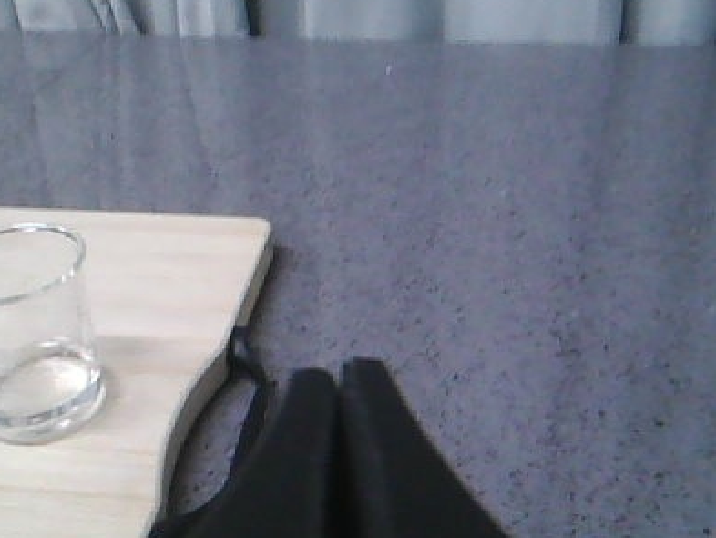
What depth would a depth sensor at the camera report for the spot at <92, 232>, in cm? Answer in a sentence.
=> By my estimate, the spot at <92, 232> is 43.2 centimeters from the camera.
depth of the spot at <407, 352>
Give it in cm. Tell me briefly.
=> The spot at <407, 352> is at a depth of 37.6 centimeters.
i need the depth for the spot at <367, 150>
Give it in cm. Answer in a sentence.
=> Measured from the camera, the spot at <367, 150> is 54.1 centimeters away.
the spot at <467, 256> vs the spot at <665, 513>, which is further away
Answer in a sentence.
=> In this photo, of the spot at <467, 256> and the spot at <665, 513>, the more distant one is the spot at <467, 256>.
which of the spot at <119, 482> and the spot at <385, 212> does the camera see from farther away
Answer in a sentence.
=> Between the spot at <385, 212> and the spot at <119, 482>, the one that lies farther from the camera is the spot at <385, 212>.
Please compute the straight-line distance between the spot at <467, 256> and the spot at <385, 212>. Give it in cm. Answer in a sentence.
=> The spot at <385, 212> lies at a distance from the spot at <467, 256> of about 6.0 centimeters.
